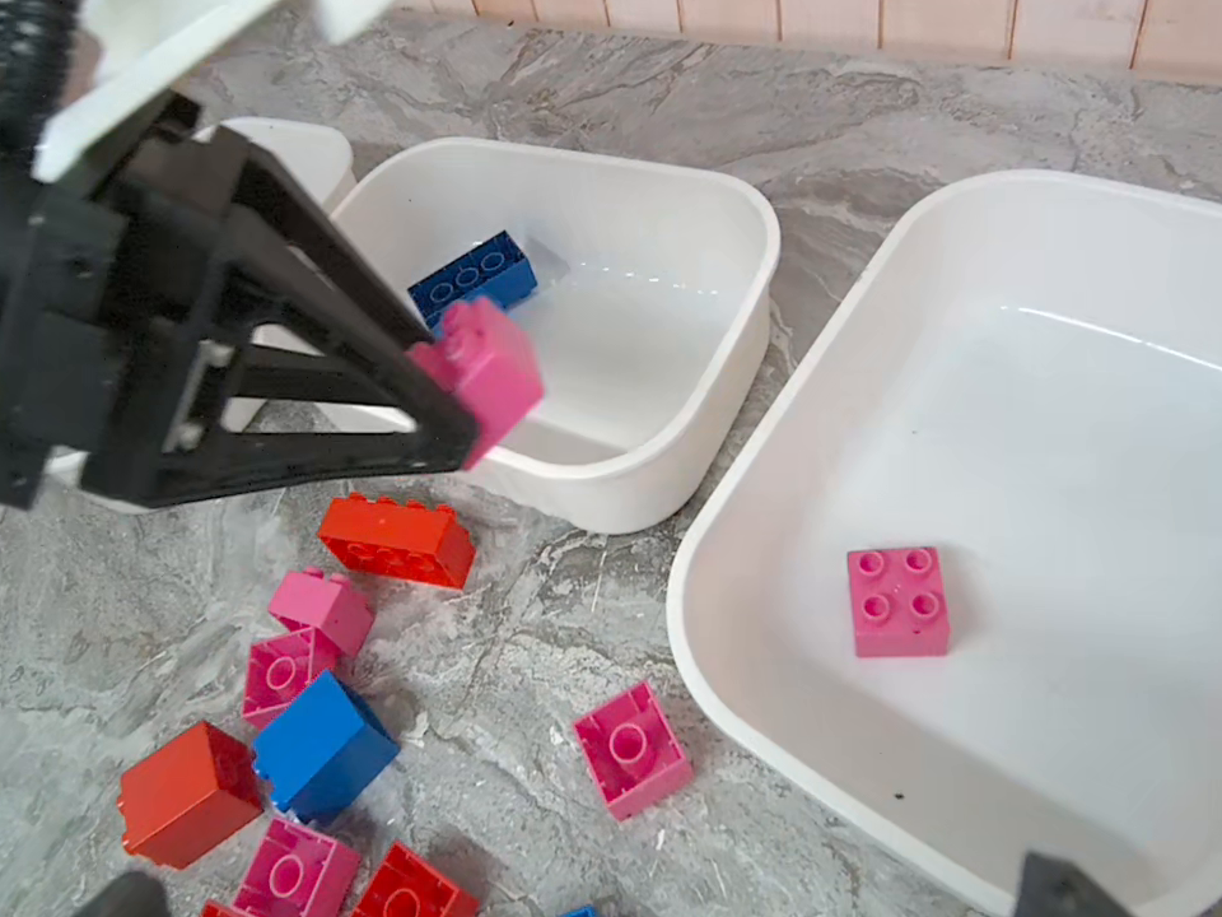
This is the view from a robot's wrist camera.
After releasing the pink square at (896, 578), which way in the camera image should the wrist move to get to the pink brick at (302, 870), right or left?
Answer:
Left.
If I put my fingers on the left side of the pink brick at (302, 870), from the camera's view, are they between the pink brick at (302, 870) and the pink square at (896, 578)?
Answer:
No.
